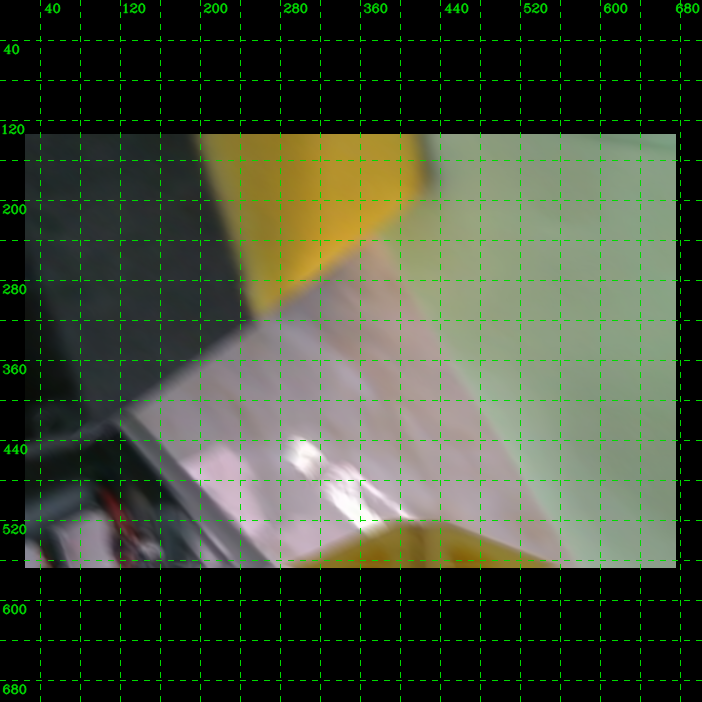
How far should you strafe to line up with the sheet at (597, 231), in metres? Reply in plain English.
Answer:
The left/right gap between the gripper fingers and the sheet at (597, 231) measures 0.027 m to the right.
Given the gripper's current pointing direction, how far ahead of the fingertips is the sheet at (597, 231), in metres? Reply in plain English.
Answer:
Only counting the approach direction, the sheet at (597, 231) is forward of the fingertip plane by 0.024 m.
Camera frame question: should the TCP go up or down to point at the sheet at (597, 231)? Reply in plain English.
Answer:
In the gripper's camera frame, the direction toward the sheet at (597, 231) is up.
